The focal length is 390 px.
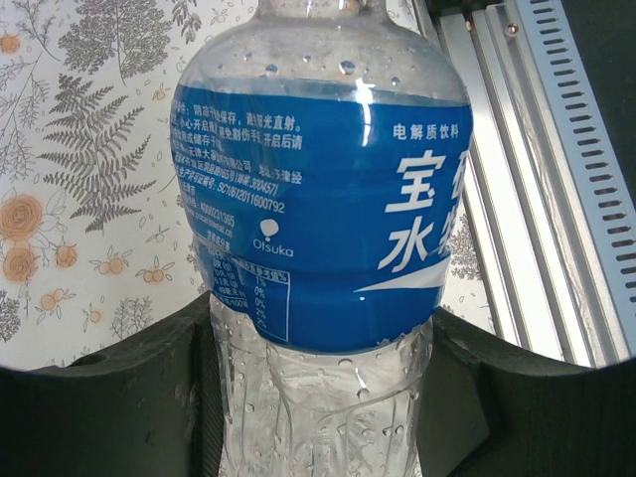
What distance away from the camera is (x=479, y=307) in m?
0.30

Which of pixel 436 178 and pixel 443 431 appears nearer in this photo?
pixel 436 178

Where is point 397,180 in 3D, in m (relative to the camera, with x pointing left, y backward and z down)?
(-0.013, -0.060, -0.009)

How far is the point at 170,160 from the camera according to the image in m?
0.34

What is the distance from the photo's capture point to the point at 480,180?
1.054ft

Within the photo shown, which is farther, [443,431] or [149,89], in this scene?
[149,89]

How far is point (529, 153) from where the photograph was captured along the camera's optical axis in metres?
0.32

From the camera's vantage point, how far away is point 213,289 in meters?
0.09

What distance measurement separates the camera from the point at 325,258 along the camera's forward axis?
6.4 cm

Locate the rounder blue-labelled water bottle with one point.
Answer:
[318, 190]

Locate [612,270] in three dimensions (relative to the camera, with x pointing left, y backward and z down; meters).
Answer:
(-0.233, -0.301, 0.025)

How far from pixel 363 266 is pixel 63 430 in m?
0.05

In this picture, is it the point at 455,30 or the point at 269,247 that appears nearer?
the point at 269,247

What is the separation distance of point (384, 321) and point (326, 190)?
1.08 inches

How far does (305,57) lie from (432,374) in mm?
77

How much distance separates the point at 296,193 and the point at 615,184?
0.36 metres

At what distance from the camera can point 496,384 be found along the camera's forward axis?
61 mm

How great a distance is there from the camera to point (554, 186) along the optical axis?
1.042 feet
